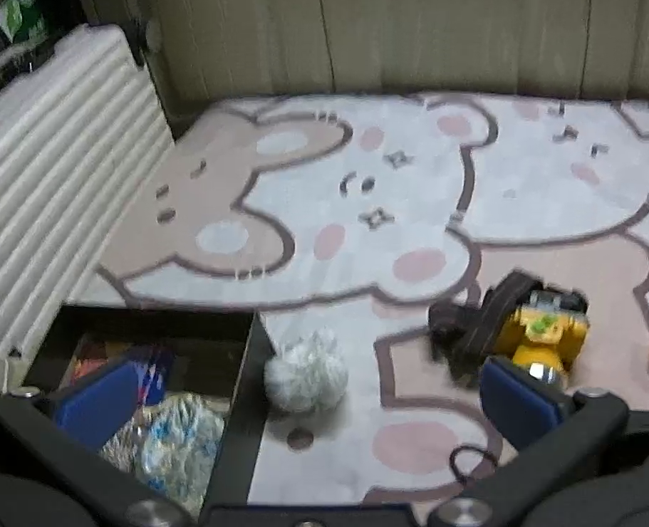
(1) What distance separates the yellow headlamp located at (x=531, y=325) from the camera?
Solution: Approximately 372 mm.
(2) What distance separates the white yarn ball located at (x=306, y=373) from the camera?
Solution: Approximately 386 mm.
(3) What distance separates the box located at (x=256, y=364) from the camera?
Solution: Approximately 395 mm.
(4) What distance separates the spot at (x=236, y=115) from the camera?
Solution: Approximately 734 mm.
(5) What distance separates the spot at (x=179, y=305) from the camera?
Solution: Approximately 520 mm.
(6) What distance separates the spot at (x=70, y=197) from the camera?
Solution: Approximately 540 mm.
